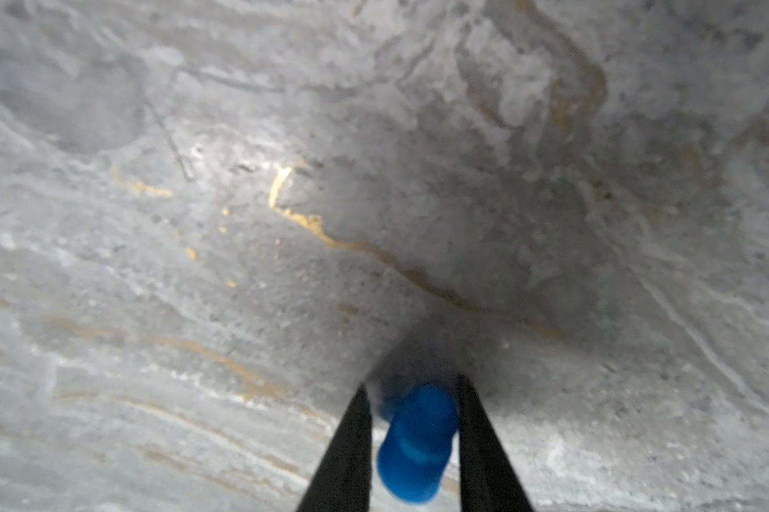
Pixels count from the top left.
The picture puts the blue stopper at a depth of 0.08 m.
